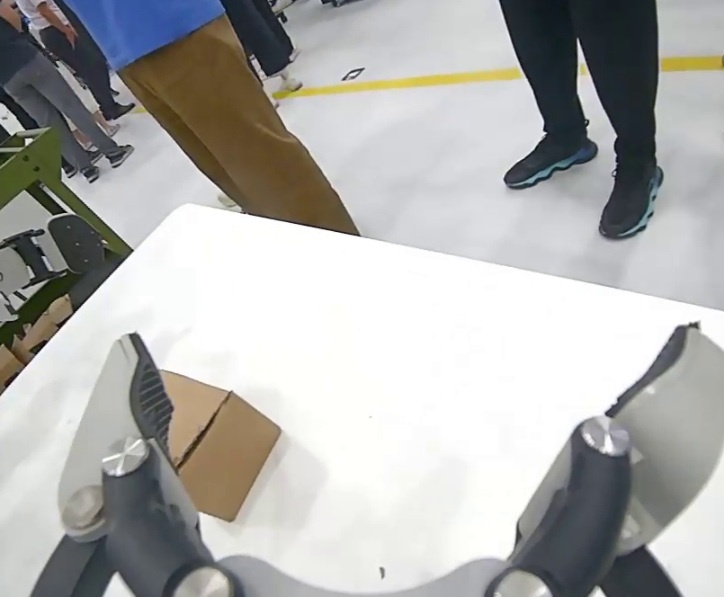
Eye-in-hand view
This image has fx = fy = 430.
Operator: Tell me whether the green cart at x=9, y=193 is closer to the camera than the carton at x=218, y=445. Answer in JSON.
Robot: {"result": false}
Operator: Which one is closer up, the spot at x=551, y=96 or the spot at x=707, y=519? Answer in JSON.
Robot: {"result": "spot at x=707, y=519"}
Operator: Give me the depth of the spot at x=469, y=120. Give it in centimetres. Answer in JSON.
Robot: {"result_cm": 167.7}
